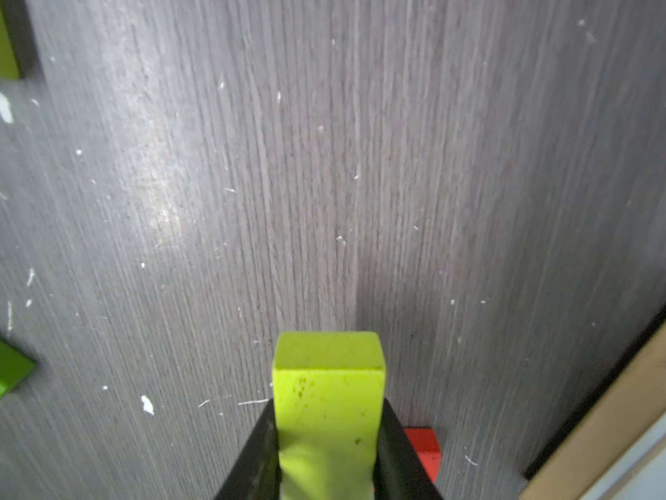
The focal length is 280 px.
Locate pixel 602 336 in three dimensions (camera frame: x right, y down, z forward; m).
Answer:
(0.134, 0.040, 0.139)

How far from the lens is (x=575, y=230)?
0.120m

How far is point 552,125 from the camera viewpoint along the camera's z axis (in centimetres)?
10.5

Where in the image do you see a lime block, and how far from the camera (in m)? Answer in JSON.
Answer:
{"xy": [329, 381], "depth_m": 0.070}

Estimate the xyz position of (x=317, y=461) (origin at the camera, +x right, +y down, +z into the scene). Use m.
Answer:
(-0.005, 0.058, 0.081)

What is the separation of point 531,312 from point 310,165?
12.1 centimetres

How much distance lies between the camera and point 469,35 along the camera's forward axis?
3.75 inches

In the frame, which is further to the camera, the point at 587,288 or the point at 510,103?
the point at 587,288

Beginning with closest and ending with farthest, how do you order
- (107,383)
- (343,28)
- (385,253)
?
(343,28), (385,253), (107,383)

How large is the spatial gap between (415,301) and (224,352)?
0.096 metres

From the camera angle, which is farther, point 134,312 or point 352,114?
point 134,312

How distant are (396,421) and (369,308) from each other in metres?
0.055

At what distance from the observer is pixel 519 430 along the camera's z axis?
161 millimetres

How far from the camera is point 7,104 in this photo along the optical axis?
0.098 meters

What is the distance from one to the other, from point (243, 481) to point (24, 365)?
0.149 meters

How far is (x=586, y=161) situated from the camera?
11.0cm

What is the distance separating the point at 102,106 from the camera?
100mm

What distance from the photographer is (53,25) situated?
0.091 meters
